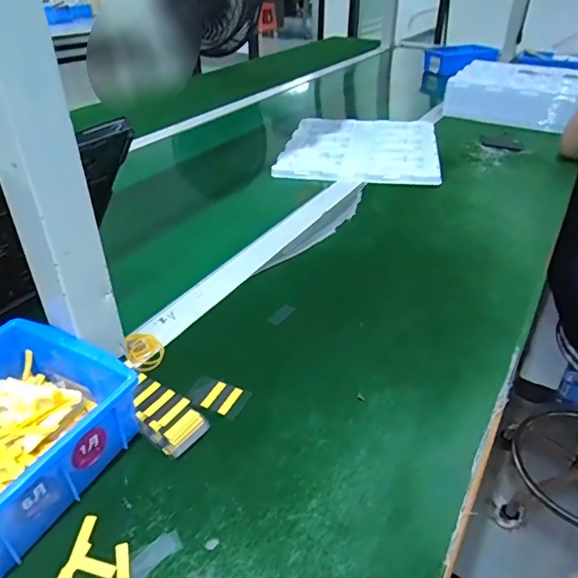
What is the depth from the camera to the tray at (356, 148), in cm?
91.8
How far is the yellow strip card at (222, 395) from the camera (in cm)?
42.0
